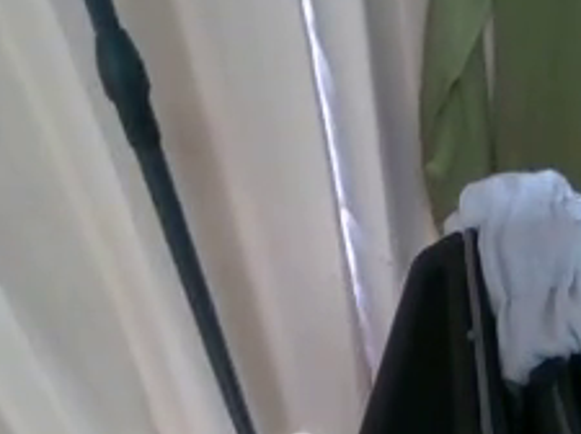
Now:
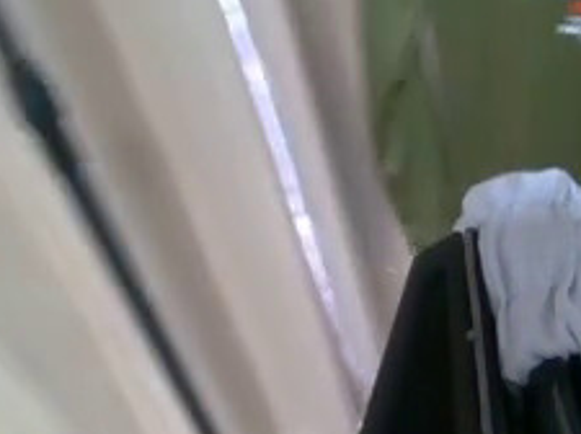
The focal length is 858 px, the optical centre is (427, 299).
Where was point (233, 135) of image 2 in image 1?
[288, 124]
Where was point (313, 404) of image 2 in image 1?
[327, 395]
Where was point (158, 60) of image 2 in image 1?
[221, 44]
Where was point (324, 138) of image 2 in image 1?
[378, 133]
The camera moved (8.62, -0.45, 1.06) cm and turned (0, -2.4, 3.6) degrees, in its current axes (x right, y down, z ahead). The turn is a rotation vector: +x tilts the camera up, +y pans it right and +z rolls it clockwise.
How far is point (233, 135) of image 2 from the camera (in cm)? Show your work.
In image 1: (288, 124)
Lens distortion: small
Without the rotation = (288, 124) rotated by (0, 2.4, -3.6) degrees = (314, 133)
Parallax in x = 314 − 233 = 81 px
Pixels from centre = 314 − 427 = -113 px
Depth = (focal length × move right − pixels from centre × move ahead) ÷ parallax = (858 × 8.62 − (-113) × 1.06) ÷ 81 = (7395.96 − (-119.78)) ÷ 81 = 7515.74 ÷ 81 = 92.8 cm
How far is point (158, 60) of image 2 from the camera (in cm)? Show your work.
In image 1: (221, 44)
Lens distortion: small
Without the rotation = (221, 44) rotated by (0, 2.4, -3.6) degrees = (243, 59)
Parallax in x = 243 − 158 = 85 px
Pixels from centre = 243 − 427 = -184 px
Depth = (focal length × move right − pixels from centre × move ahead) ÷ parallax = (858 × 8.62 − (-184) × 1.06) ÷ 85 = (7395.96 − (-195.04)) ÷ 85 = 7591 ÷ 85 = 89.3 cm
